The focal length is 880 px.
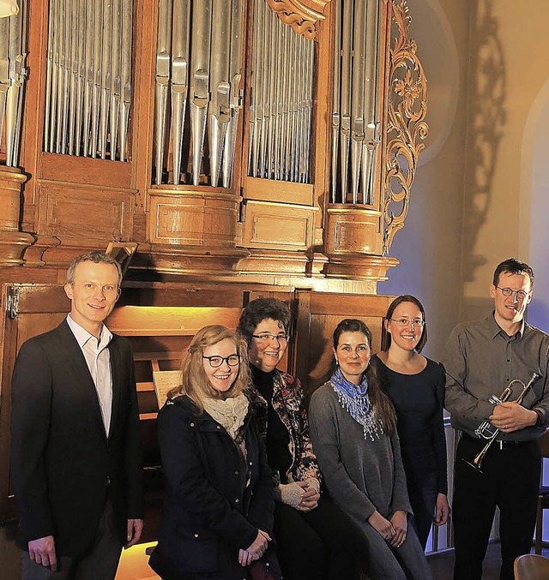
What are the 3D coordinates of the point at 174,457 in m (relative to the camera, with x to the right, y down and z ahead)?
(-0.40, 0.68, 3.57)

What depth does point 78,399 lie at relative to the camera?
11.3 ft

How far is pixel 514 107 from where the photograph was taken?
6703 mm

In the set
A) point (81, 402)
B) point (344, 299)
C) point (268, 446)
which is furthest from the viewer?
point (344, 299)

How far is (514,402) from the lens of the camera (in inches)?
179

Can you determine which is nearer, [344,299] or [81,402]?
[81,402]

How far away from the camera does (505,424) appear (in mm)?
4465

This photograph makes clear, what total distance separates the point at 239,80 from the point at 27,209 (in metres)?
1.37

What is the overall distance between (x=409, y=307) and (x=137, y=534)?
177 centimetres

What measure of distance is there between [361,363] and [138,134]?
1696mm

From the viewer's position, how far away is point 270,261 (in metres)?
5.23

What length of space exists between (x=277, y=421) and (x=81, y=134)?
178cm

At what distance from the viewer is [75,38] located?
4430 millimetres

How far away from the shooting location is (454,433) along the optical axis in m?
6.41

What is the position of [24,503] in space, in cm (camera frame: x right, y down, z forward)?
(-94, 81, 333)

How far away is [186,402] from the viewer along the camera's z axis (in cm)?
365

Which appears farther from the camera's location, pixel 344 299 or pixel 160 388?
pixel 344 299

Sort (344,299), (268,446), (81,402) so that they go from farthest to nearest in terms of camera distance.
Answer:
1. (344,299)
2. (268,446)
3. (81,402)

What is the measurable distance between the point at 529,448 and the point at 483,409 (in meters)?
0.33

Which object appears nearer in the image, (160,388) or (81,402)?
(81,402)

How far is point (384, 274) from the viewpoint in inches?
223

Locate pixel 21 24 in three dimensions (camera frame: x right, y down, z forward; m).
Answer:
(-1.22, -1.28, 4.26)

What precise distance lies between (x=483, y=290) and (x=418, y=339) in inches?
98.6
